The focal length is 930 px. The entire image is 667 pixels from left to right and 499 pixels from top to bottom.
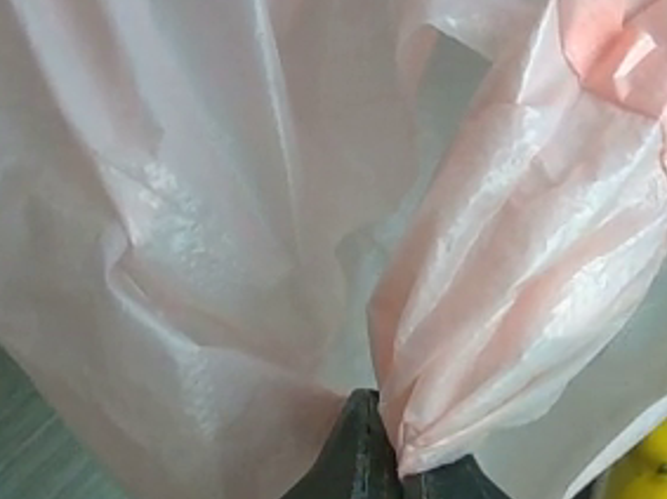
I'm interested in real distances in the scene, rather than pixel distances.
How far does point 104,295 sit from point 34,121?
0.035m

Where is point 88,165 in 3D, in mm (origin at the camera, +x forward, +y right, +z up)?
(161, -41, 14)

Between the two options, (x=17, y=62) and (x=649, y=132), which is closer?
(x=649, y=132)

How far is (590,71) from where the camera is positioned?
0.135 metres

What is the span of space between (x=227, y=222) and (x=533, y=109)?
5.7 cm

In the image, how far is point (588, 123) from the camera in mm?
131

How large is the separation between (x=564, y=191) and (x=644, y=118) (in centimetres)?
1.9

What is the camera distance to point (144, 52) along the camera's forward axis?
0.537 ft

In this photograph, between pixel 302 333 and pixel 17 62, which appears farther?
pixel 17 62

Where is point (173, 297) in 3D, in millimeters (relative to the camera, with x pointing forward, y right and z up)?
(156, -26, -8)

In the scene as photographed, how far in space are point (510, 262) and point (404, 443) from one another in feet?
0.091

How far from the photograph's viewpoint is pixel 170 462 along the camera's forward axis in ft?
0.508

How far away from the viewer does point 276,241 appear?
155 millimetres

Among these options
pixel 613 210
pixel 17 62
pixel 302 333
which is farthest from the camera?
pixel 17 62

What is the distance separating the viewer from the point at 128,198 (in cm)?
15.8

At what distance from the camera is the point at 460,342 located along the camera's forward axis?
0.384 ft

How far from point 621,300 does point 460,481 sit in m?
0.041

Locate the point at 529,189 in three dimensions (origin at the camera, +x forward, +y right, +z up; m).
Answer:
(0.126, 0.027, 0.008)

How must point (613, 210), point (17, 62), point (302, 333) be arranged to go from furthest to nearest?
point (17, 62), point (302, 333), point (613, 210)

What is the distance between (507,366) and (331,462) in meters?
0.026

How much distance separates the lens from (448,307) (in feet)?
0.394

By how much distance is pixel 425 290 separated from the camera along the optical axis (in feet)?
0.391
